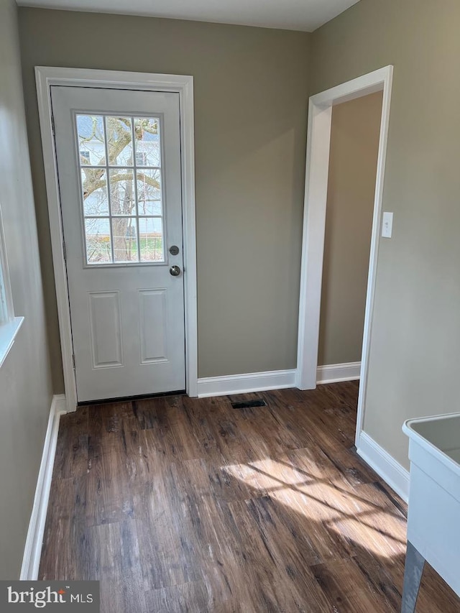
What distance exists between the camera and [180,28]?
268 centimetres

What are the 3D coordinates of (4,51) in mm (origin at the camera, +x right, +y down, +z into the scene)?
(-972, -1101, 1945)

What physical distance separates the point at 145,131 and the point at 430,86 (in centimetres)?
166

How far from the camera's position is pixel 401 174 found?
2.11m

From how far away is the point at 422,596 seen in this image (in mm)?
1699

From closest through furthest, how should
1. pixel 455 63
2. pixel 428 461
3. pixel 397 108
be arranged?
pixel 428 461
pixel 455 63
pixel 397 108

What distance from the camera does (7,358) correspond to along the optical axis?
153 centimetres

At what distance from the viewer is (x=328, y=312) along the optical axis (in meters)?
3.39

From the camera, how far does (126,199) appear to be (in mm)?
2869

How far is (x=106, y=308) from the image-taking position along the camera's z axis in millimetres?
2996

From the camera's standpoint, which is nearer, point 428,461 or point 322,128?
point 428,461

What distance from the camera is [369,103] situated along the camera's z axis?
312cm

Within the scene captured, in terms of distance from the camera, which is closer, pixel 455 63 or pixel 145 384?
pixel 455 63

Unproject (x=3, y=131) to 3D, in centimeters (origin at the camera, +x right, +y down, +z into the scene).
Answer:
(-92, -71, 183)

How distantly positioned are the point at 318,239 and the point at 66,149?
5.62 feet

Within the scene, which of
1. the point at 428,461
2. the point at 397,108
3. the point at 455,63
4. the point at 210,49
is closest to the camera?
the point at 428,461

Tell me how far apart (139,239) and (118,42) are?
3.76 feet

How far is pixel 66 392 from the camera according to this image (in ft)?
9.78

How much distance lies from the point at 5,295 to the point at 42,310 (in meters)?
1.08

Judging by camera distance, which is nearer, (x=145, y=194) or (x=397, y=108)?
(x=397, y=108)

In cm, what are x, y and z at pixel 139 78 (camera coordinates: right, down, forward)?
(-54, -135, 268)

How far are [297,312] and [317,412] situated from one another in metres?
0.73

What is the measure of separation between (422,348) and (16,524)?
69.5 inches
